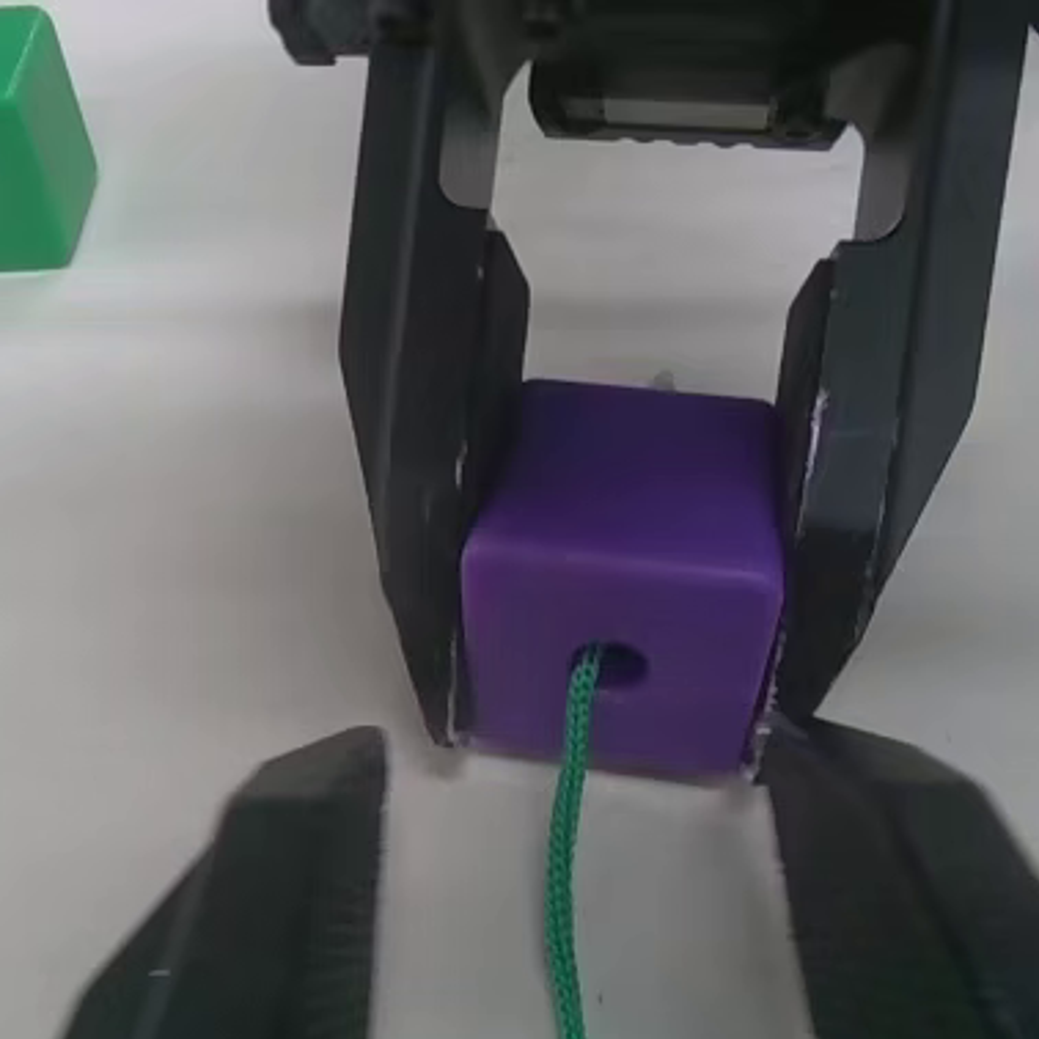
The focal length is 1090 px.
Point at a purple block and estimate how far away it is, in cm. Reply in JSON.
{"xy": [628, 523], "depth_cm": 10.3}
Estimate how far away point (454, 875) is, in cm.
11.4
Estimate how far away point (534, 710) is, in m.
0.114
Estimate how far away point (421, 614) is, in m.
0.107
